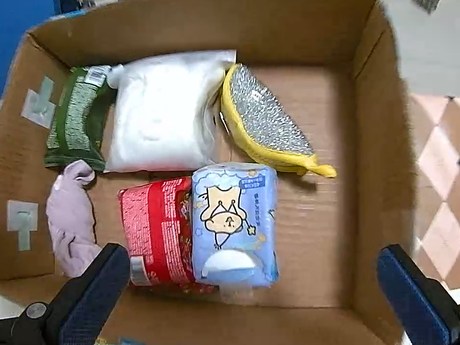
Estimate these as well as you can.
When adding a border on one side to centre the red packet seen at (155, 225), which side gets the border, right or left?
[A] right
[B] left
B
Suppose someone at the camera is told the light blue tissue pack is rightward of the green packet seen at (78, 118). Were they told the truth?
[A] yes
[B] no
A
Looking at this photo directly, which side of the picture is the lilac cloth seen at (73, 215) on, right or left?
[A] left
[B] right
A
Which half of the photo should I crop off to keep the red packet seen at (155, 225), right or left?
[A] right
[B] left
A
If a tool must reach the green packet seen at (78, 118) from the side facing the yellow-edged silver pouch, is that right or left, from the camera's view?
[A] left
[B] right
B
